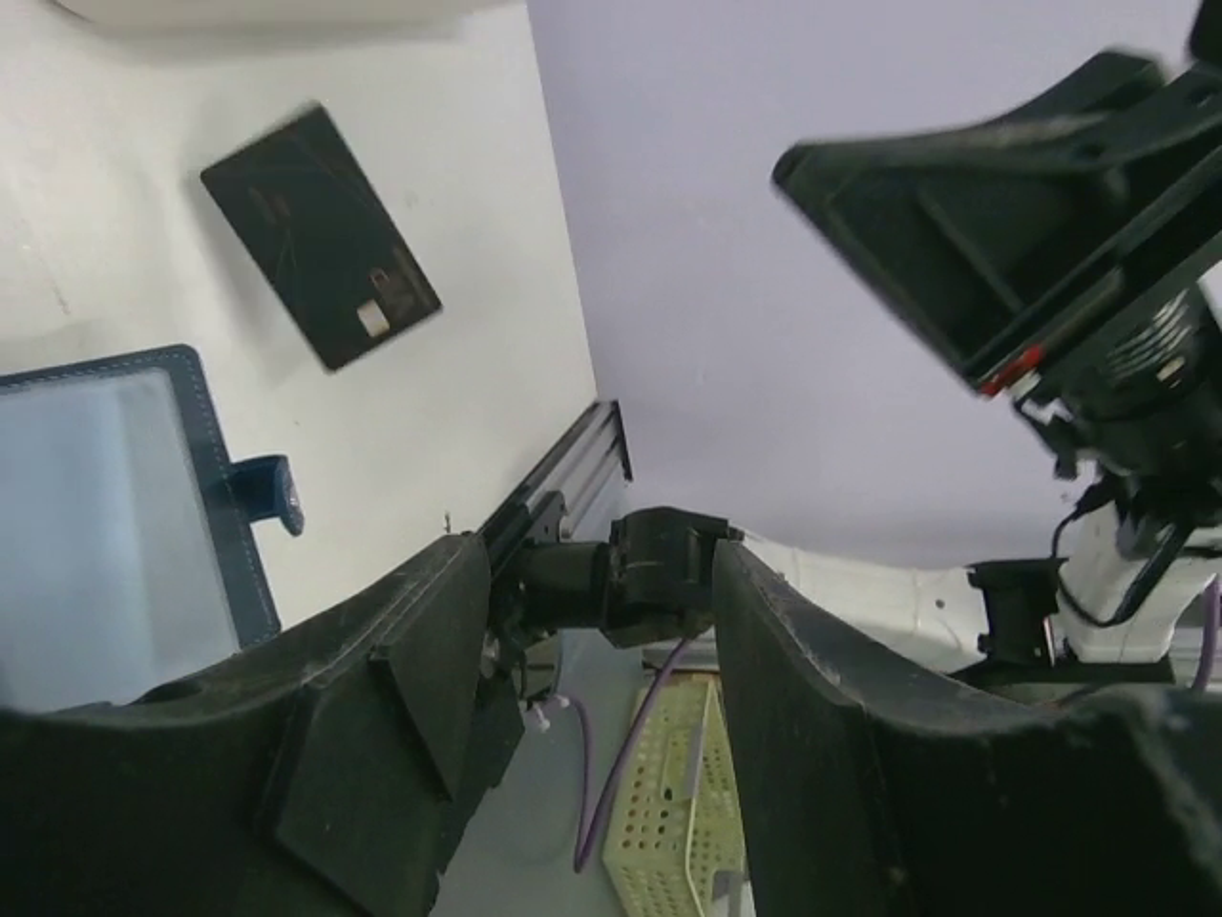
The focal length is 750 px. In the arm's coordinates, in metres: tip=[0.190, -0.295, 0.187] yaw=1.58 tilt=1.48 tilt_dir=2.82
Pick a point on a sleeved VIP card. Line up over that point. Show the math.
Sleeved VIP card: at (294, 195)
Spot straight below the gripper: (8, 579)
Offset right in the image ≈ 0.052 m
Offset up in the image ≈ 0.159 m
Image right, in the arm's axes = (cos(yaw), sin(yaw)) = (cos(1.58), sin(1.58)) = (-0.009, 1.000)
Image up, in the arm's axes = (-sin(yaw), cos(yaw)) = (-1.000, -0.009)
Move = offset right * image right + offset up * image up = 0.052 * (-0.009, 1.000) + 0.159 * (-1.000, -0.009) = (-0.159, 0.051) m
Target = tip + move = (0.190, -0.295) + (-0.159, 0.051) = (0.031, -0.244) m
Length of the move = sqrt((-0.159)^2 + 0.051^2) = 0.167 m
Lined up before the move (within 0.02 m)? 0.167 >= 0.02, so no
